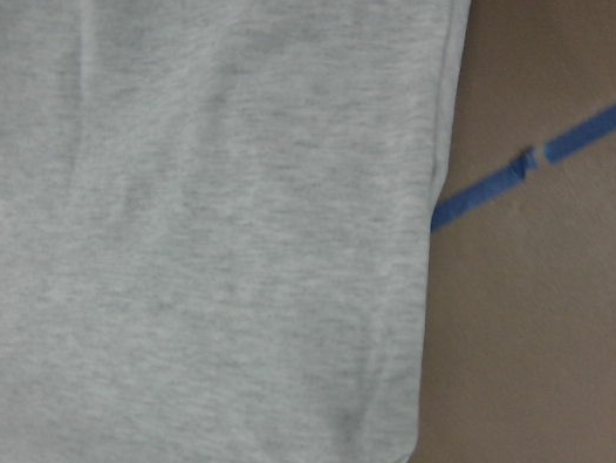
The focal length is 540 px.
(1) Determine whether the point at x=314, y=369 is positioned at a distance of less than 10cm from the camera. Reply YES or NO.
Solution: NO
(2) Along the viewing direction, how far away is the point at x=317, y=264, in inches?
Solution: around 8.2in
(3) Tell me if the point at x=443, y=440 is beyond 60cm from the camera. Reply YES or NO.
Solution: NO
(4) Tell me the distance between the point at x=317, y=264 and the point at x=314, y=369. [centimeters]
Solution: around 4.0cm
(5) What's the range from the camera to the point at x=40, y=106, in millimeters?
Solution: around 224mm
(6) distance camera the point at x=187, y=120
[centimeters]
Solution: around 21.4cm
